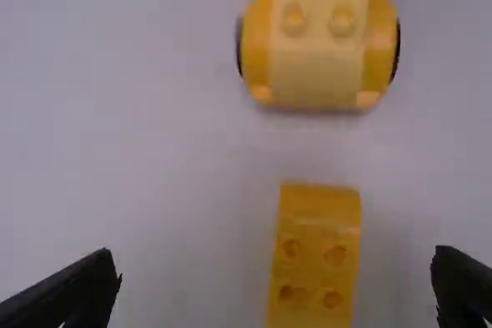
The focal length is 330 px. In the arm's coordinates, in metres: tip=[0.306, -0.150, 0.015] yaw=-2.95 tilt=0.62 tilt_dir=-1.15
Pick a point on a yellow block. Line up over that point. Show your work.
Yellow block: pixel (314, 264)
Going straight down, the gripper lands at: (287, 251)
Error right in the image ~ 0.009 m
Error up in the image ~ -0.004 m
Image right, in the arm's axes = (cos(yaw), sin(yaw)) = (cos(-2.95), sin(-2.95)) = (-0.982, -0.190)
Image up, in the arm's axes = (-sin(yaw), cos(yaw)) = (0.190, -0.982)
Move = error right * image right + error up * image up = 0.009 * (-0.982, -0.190) + (-0.004) * (0.190, -0.982) = (-0.010, 0.002) m
Target = tip + move = (0.306, -0.150) + (-0.010, 0.002) = (0.296, -0.148) m
Distance to move = sqrt((-0.010)**2 + 0.002**2) = 0.010 m
Lined up already (within 0.02 m)? 0.010 < 0.02, so yes
